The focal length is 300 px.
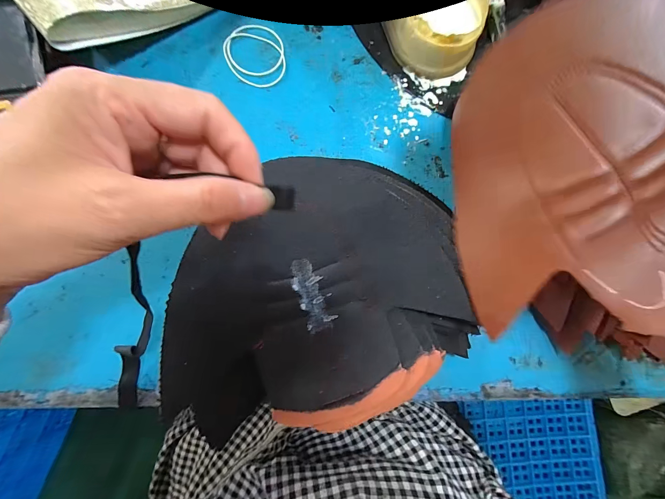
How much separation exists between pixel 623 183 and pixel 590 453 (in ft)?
2.62

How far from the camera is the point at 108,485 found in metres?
0.83

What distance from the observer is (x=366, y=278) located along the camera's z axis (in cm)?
20.9

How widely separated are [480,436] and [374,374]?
0.63 metres

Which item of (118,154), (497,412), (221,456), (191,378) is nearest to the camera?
(118,154)

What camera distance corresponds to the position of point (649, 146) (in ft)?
0.52

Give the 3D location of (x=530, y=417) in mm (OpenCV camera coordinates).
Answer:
(443, 376, 672)

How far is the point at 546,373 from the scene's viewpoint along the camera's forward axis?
0.883ft

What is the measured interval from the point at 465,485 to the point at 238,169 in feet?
1.08

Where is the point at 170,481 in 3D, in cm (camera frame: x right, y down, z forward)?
(-20.2, 28.9, 37.5)

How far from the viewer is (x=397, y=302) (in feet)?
0.69

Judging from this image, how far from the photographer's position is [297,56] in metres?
0.29

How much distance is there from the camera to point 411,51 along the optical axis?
27.6 cm

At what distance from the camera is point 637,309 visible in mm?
164

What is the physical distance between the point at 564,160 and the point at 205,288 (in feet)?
0.76

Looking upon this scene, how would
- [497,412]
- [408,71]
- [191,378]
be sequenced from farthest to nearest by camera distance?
[497,412] > [408,71] > [191,378]

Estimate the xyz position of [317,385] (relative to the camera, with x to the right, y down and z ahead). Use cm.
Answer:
(-1.0, 8.8, 19.5)

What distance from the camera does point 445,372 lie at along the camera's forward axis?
26.1 cm

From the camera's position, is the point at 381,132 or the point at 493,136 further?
the point at 381,132

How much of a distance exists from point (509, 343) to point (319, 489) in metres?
0.20

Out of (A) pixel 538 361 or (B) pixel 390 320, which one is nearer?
(B) pixel 390 320

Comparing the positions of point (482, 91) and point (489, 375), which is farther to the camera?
point (489, 375)

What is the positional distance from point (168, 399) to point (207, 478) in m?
0.24
